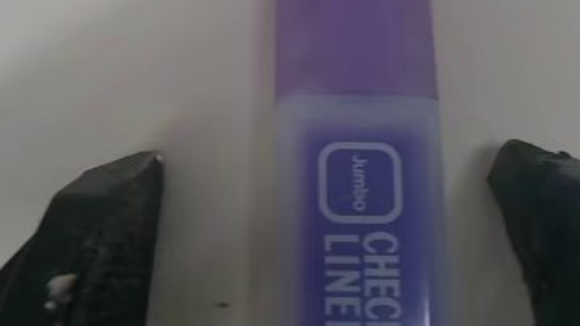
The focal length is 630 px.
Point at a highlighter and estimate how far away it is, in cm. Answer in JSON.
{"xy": [353, 50], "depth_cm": 9.7}
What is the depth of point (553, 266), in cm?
8.5
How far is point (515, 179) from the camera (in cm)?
9.7
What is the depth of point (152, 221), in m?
0.097
